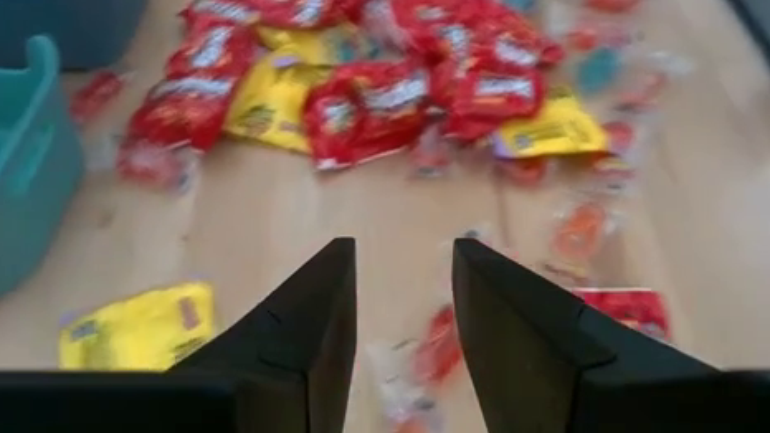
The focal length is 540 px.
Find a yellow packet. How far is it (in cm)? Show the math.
Pixel: (146, 331)
Opposite edges: (60, 351), (212, 319)
Size in pixels = √((212 − 60)² + (351 − 319)²) = 155 px
Physical size ≈ 7.6 cm
Distance = focal length × physical size ÷ size in pixels = 540 × 7.6 ÷ 155 = 26.5 cm
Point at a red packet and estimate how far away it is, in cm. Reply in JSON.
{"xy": [633, 306], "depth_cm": 28.6}
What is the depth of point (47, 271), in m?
0.299
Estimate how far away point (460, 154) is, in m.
0.348
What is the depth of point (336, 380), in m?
0.083
